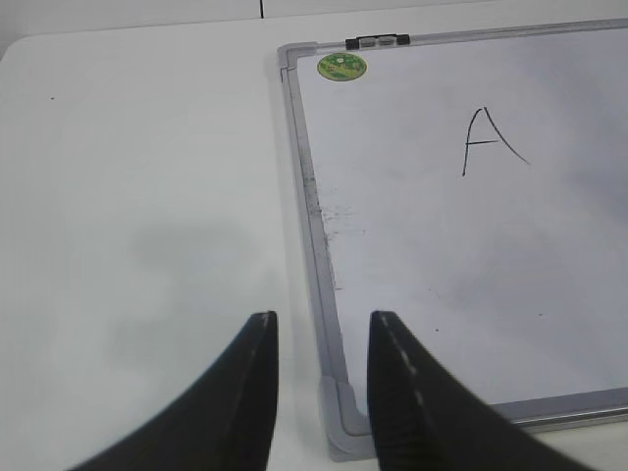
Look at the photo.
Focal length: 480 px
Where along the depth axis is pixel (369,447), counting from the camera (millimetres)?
289 millimetres

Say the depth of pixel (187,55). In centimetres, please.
57.3 centimetres

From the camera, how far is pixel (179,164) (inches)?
18.0 inches

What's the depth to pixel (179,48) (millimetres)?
582 millimetres

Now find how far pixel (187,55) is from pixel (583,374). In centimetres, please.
50.7 centimetres

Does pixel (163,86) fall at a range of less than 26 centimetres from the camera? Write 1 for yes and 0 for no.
0

